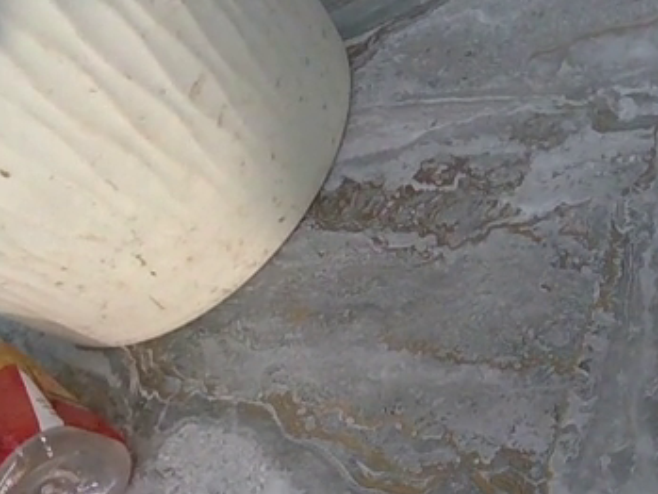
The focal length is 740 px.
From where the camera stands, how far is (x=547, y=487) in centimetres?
22.0

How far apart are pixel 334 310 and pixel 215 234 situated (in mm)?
57

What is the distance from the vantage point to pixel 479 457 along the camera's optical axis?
9.30 inches

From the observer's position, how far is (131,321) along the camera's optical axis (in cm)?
32.4

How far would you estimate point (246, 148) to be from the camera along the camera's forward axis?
0.291m

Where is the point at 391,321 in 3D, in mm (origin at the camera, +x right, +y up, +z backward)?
(24, -29, -282)

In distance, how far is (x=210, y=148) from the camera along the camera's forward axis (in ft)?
0.906

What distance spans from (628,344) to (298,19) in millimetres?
186

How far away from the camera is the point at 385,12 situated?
37.6 cm

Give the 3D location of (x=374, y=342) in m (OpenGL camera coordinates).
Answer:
(0.018, -0.037, -0.281)

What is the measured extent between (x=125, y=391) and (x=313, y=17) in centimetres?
18.6

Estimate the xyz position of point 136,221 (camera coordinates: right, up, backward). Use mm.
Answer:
(-70, 9, -276)

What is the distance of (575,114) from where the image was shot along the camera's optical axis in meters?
0.286

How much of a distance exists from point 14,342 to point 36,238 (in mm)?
160

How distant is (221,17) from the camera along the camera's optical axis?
0.262 metres

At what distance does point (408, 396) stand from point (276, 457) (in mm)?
58

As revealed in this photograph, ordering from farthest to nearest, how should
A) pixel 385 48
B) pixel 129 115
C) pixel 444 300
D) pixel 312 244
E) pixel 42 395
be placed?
pixel 385 48
pixel 312 244
pixel 42 395
pixel 444 300
pixel 129 115

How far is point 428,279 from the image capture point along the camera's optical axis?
282 mm

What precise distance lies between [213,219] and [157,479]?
11.0 cm

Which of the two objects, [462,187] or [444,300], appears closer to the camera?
[444,300]

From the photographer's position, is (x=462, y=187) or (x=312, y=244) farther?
(x=312, y=244)

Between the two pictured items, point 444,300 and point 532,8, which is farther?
point 532,8

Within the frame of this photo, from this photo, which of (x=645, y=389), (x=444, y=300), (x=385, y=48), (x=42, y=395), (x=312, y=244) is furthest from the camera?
(x=385, y=48)
